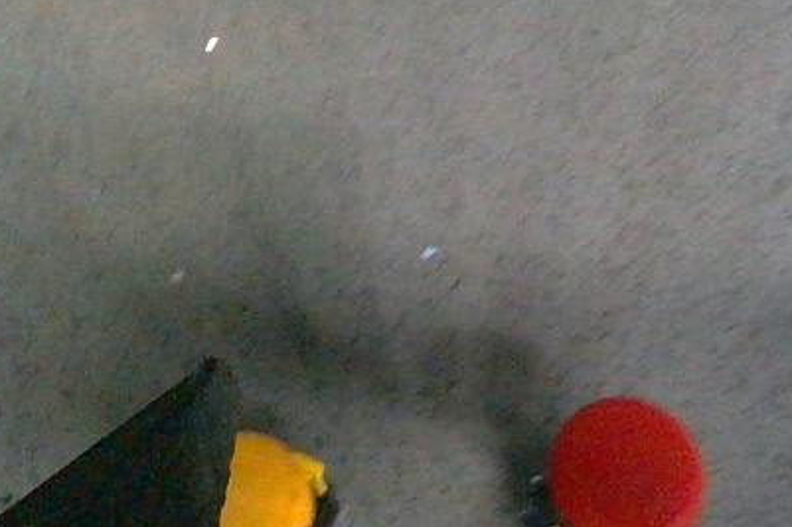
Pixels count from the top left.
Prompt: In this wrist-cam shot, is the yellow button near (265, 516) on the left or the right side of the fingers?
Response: I'm going with left.

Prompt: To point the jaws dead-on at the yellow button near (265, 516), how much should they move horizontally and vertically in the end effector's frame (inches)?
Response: It's 2.3in to the left and 3.3in down in the gripper's frame.

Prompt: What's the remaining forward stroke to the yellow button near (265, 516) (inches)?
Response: Approx. 1.9in.

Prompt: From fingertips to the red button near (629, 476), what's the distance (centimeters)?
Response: Estimated at 10.1cm.

